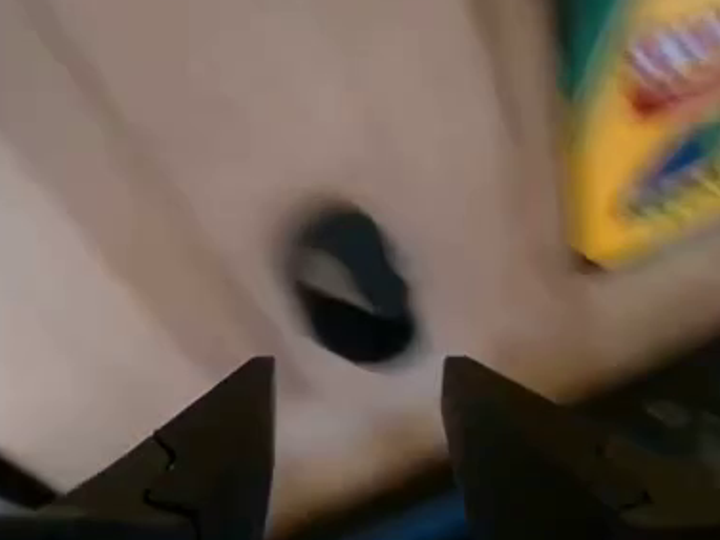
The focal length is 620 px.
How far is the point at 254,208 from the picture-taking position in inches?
6.11

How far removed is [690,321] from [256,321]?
0.164 metres

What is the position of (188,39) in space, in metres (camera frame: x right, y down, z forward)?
(-0.036, -0.048, 0.126)

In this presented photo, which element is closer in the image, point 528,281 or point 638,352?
point 528,281

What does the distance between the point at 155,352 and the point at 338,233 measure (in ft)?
0.210

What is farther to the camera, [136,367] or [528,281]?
[528,281]

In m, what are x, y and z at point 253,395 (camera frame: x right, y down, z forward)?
(-0.015, 0.018, 0.086)

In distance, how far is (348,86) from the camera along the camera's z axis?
143mm

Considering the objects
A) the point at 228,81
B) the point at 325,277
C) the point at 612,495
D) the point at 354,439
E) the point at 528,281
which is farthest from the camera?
the point at 354,439

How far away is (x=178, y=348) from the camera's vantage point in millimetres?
176

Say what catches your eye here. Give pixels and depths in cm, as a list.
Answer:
- crayon box (711, 94): 16.0 cm

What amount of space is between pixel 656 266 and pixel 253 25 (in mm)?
156

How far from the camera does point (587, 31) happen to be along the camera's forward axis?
0.143m

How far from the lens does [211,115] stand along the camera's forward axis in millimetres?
137

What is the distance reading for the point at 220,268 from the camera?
16.4 cm

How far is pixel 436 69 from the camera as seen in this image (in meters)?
0.147

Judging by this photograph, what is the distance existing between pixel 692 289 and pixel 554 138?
9.6cm

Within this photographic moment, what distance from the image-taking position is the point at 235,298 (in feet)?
0.561
